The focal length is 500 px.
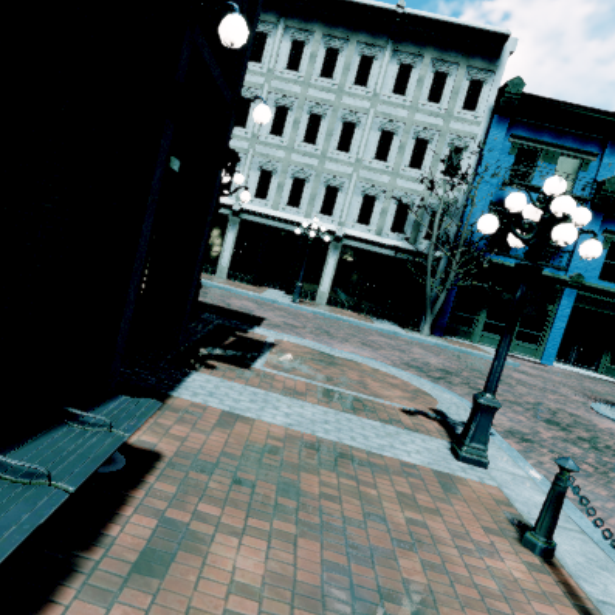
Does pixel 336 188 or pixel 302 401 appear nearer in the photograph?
pixel 302 401

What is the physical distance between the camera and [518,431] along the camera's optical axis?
969 centimetres

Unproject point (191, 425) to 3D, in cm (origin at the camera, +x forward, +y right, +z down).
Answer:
(525, -127, 127)

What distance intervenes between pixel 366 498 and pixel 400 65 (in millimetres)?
22568

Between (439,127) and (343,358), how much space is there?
15.3 metres

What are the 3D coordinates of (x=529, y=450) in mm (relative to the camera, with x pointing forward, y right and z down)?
(8592, 3603, 2355)

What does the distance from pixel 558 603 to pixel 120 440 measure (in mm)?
3503

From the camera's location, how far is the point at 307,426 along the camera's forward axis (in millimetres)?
6182

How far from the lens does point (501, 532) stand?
490 centimetres

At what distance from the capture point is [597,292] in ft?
76.2

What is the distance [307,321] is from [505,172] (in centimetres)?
1213

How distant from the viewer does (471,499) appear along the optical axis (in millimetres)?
5458

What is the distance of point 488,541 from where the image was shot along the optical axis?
182 inches

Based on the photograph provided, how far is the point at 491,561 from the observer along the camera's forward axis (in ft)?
14.0

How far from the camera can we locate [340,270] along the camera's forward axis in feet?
78.5

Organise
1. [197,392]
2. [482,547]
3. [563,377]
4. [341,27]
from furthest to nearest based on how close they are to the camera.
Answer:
1. [341,27]
2. [563,377]
3. [197,392]
4. [482,547]

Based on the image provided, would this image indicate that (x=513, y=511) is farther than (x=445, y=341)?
No

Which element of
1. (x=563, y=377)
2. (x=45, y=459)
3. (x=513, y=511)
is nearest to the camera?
(x=45, y=459)

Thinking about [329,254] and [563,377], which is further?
[329,254]

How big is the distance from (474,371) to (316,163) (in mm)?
12255

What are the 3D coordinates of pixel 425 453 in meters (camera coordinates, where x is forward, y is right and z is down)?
(6.47, 1.46, 1.85)

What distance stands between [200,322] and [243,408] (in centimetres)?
516

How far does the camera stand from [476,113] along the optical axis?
75.9ft
